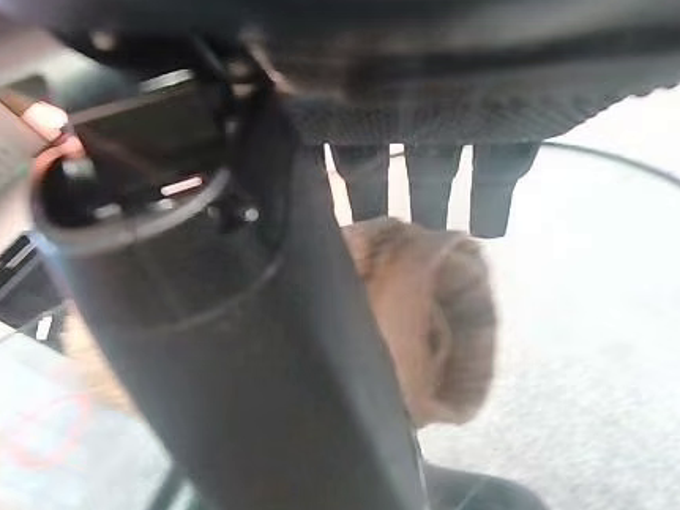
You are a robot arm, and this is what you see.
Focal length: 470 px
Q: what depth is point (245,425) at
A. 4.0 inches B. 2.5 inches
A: B. 2.5 inches
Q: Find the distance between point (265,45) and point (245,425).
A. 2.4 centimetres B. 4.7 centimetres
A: B. 4.7 centimetres
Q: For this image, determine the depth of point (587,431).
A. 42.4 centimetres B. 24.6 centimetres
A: A. 42.4 centimetres
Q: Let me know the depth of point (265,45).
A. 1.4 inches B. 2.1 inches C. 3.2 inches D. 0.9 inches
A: B. 2.1 inches
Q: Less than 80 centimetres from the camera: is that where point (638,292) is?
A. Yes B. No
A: A. Yes
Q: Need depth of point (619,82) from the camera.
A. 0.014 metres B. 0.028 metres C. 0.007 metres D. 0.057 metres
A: D. 0.057 metres
